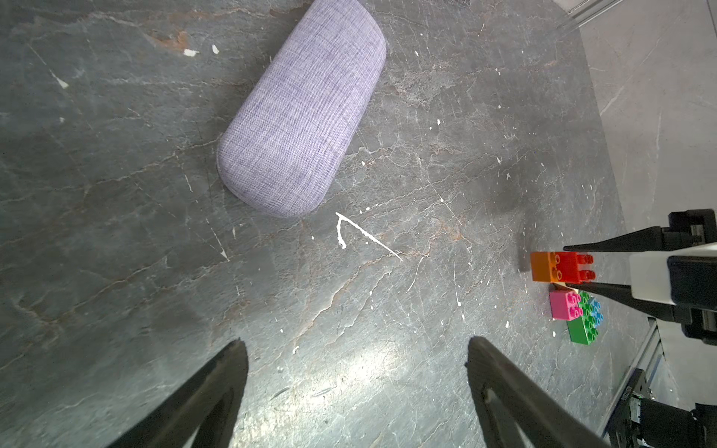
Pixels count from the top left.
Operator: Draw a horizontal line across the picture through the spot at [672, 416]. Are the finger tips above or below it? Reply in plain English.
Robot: In the picture, the finger tips are above the spot at [672, 416].
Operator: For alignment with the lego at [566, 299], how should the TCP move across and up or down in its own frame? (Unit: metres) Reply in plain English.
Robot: Aligning the claw with the lego at [566, 299] in the end effector's frame takes 0.267 m to the right and 0.148 m down.
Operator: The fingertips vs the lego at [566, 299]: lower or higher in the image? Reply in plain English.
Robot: The fingertips are lower in the image.
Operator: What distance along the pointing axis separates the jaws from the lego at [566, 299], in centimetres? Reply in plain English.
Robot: The forward offset of the lego at [566, 299] from the gripper's fingertips along the approach axis is 17.7 cm.
